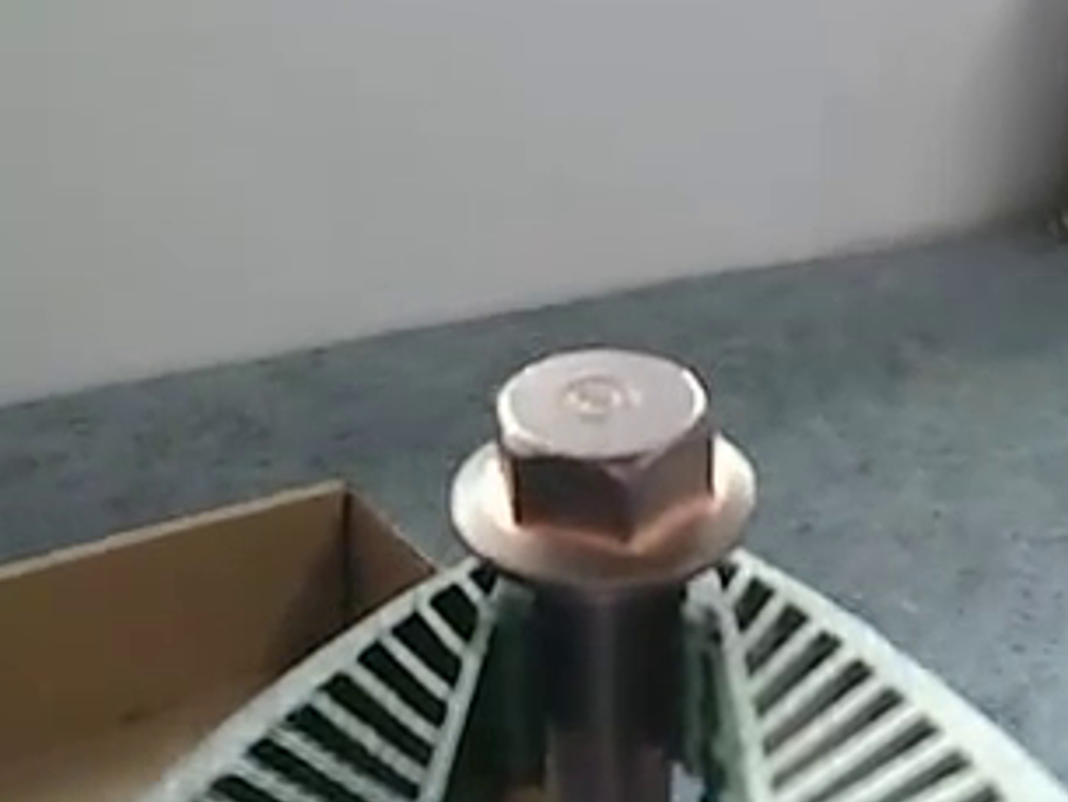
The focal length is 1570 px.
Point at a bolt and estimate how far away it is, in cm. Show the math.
Location: (600, 429)
Edges: (498, 446), (712, 446)
Apparent size = 712 − 498 = 214 px
Actual size ≈ 1.6 cm
Depth = focal length × actual size / apparent size = 1570 × 1.6 / 214 = 11.7 cm
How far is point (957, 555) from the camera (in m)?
0.469
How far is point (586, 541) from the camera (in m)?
0.115
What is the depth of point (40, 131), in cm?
46.4
